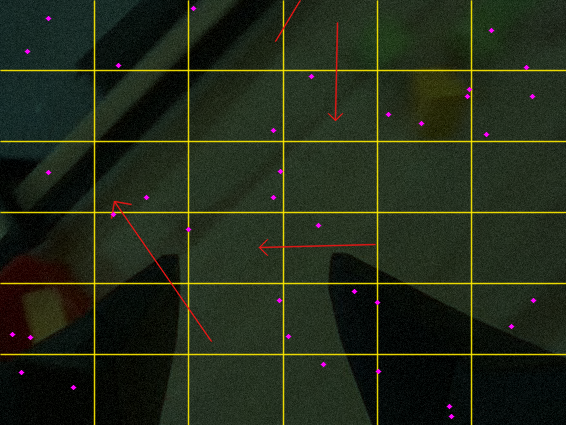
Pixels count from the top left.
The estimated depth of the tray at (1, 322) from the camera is 35.4 cm.
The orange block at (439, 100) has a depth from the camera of 30.8 cm.
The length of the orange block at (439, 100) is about 5.6 cm.
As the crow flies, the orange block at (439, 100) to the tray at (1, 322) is 39.4 cm.
